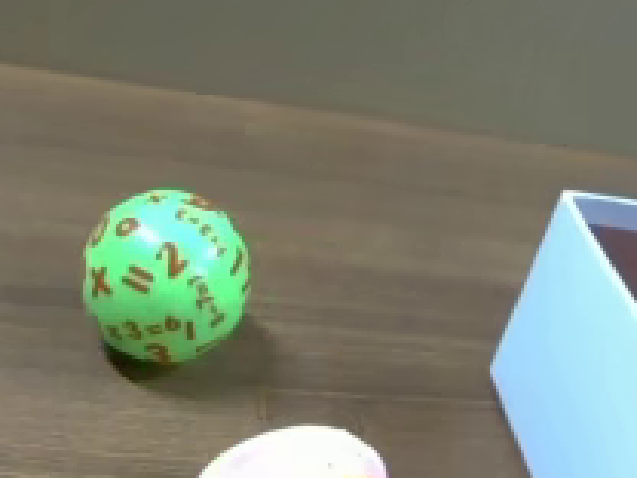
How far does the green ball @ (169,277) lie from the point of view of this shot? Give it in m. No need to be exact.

0.35 m

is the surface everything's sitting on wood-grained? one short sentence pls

Yes, it has a brown wood-grain look.

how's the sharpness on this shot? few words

A bit soft, low-res.

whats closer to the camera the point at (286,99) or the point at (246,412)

the point at (246,412)

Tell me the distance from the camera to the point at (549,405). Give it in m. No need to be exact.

0.37 m

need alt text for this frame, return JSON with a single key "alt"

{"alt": "A green ball printed with red numbers and math symbols on a brown wood-grain surface, with a pale object at the bottom edge and part of a light blue box at right."}

